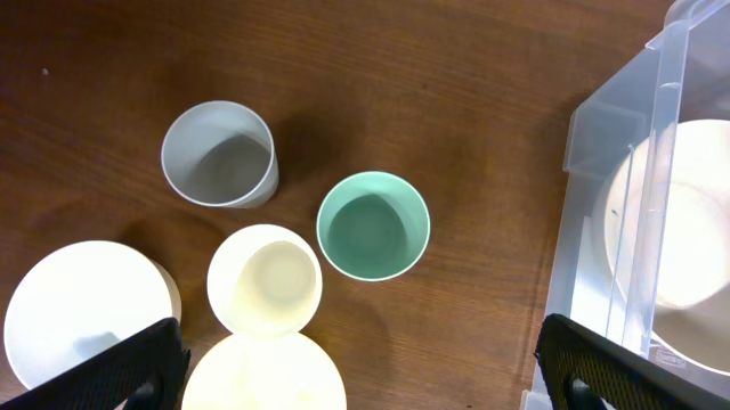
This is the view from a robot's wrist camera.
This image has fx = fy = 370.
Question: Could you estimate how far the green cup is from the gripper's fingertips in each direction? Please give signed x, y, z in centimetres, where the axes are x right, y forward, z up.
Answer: (0.8, 24.3, 2.0)

